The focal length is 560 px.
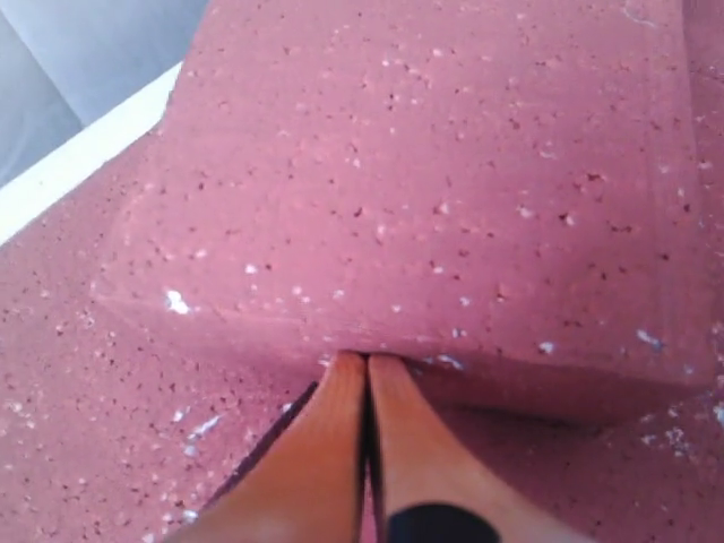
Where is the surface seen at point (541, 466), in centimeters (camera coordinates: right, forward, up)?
(4.9, 15.1, -5.9)

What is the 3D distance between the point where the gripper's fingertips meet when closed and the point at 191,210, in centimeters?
5.5

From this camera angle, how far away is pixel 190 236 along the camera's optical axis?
4.64 inches

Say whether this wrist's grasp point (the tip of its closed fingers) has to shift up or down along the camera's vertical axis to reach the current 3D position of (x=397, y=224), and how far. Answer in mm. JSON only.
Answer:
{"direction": "up", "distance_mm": 36}

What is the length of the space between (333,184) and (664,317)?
67 mm

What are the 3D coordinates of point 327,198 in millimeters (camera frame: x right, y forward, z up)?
(-7, 117, 10)

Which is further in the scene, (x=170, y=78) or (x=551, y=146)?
(x=170, y=78)

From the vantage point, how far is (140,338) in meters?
0.177

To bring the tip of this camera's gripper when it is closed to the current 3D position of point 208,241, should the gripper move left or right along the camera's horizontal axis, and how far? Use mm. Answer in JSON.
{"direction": "left", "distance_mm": 33}

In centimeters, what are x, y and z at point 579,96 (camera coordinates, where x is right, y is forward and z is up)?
(4.7, 12.0, 3.2)

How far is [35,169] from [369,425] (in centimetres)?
26.9

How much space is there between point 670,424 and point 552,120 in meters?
0.095

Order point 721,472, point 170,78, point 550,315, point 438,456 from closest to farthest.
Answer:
point 438,456 → point 550,315 → point 721,472 → point 170,78

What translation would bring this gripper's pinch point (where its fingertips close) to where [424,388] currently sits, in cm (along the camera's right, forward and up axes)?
(1.4, 1.3, -0.2)

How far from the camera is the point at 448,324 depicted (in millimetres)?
103

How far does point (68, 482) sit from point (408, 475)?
127mm

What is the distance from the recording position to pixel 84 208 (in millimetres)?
206

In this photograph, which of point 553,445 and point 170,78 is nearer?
point 553,445

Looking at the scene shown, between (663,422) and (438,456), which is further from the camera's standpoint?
(663,422)

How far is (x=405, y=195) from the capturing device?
11.5cm

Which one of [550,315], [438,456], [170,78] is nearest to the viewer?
[438,456]

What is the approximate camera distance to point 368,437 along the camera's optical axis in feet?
0.329

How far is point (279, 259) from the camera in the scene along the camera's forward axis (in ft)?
0.370

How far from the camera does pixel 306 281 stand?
110mm

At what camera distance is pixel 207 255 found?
0.379 ft

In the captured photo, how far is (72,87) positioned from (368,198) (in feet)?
0.853

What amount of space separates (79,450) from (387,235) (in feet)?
0.381
